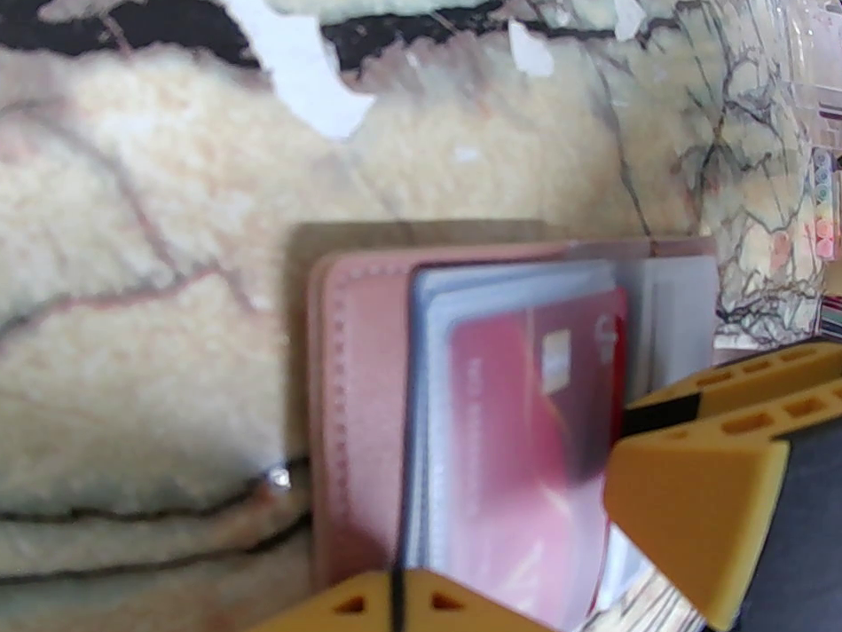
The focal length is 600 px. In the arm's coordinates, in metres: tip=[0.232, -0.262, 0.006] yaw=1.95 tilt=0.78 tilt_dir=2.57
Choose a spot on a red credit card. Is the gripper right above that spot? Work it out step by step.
Red credit card: at (537, 374)
Going straight down, the gripper lands at: (357, 570)
Error right in the picture ≈ 0.031 m
Error up in the picture ≈ 0.033 m
Picture right, in the arm's axes = (cos(yaw), sin(yaw)) = (cos(1.95), sin(1.95)) = (-0.370, 0.929)
Picture up, in the arm's axes = (-sin(yaw), cos(yaw)) = (-0.929, -0.370)
Move = error right × picture right + error up × picture up = 0.031 × (-0.370, 0.929) + 0.033 × (-0.929, -0.370) = (-0.042, 0.017) m
Target = tip + move = (0.232, -0.262) + (-0.042, 0.017) = (0.190, -0.245) m
Length of the move = √((-0.042)² + 0.017²) = 0.045 m
Lined up (within 0.02 m)? 0.045 ≥ 0.02, so no
